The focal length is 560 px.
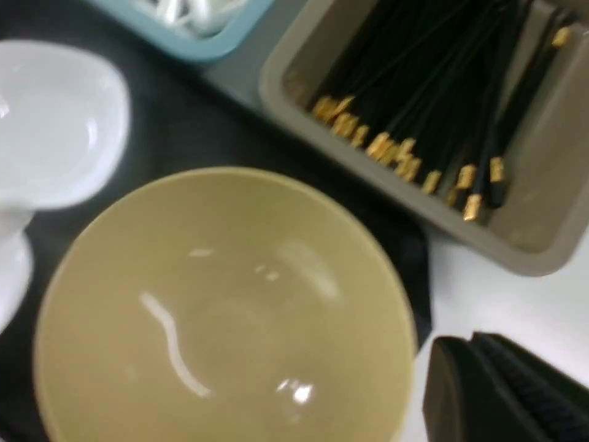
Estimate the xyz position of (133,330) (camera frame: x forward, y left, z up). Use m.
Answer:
(0.367, 0.108, -0.073)

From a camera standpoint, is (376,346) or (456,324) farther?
(456,324)

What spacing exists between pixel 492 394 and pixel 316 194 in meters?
0.26

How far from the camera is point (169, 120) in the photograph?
0.43 meters

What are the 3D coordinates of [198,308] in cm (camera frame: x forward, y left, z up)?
(39.4, 6.9, -6.3)

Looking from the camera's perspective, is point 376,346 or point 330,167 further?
point 330,167

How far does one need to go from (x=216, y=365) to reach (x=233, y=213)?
0.11 meters

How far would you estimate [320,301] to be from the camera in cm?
38.4

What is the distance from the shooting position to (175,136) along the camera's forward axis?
0.43 meters

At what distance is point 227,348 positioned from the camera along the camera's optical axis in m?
0.39

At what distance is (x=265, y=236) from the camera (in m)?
0.37

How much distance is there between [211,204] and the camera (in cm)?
35.6

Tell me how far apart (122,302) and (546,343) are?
31.4 cm

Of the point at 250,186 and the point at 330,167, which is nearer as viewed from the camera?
the point at 250,186

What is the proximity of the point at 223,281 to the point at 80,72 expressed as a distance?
189 mm

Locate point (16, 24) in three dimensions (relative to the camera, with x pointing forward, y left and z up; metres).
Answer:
(0.433, 0.219, 0.155)

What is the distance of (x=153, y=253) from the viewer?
0.36 metres

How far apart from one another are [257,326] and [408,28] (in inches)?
10.46

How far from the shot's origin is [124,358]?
359 mm

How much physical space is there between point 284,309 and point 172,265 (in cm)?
8.6

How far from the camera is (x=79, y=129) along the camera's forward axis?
414mm
